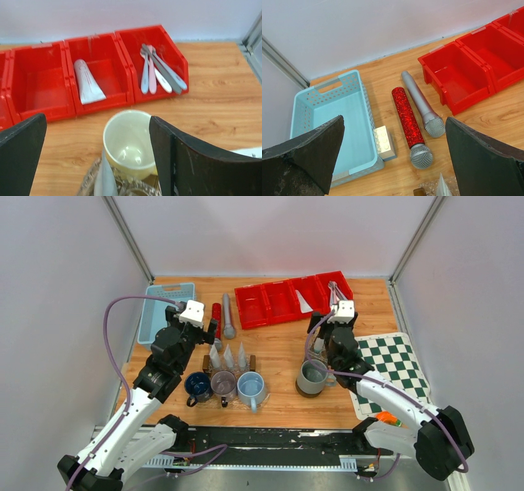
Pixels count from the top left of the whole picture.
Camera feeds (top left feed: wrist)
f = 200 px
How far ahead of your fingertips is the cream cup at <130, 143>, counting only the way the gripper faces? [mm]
About 57 mm along the axis.

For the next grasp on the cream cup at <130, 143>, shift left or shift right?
Confirmed: right.

